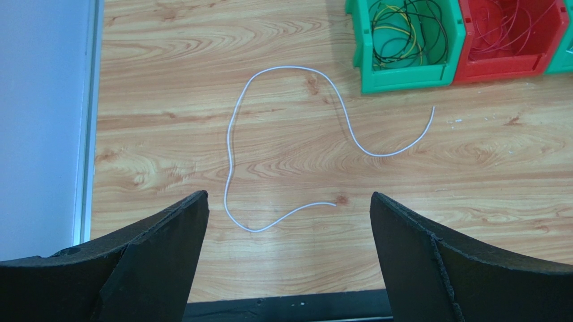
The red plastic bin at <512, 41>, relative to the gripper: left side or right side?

Right

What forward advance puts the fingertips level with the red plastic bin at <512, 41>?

0.315 metres

